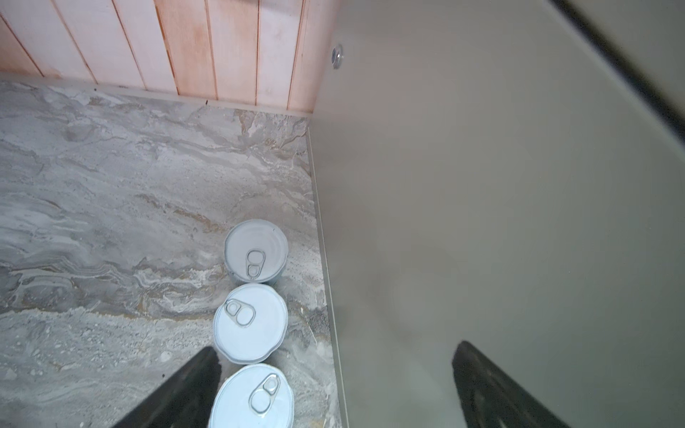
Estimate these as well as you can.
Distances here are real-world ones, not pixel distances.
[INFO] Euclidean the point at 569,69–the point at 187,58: 50 cm
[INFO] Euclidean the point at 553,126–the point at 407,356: 16 cm
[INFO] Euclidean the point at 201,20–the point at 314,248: 37 cm
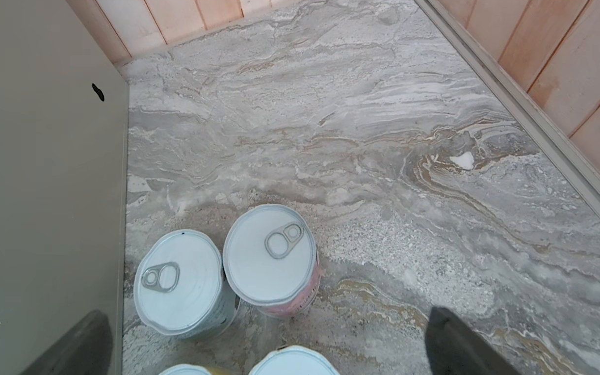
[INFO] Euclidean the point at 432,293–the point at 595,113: 25 cm
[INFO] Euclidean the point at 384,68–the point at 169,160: 29 cm
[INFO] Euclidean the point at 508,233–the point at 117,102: 46 cm
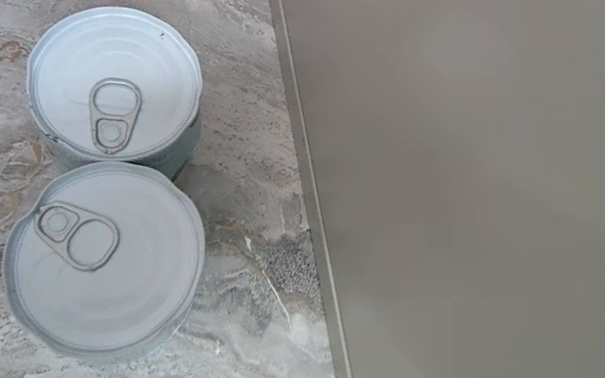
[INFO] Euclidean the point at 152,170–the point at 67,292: 6 cm
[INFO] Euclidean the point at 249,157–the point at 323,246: 7 cm
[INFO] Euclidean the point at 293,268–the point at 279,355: 4 cm
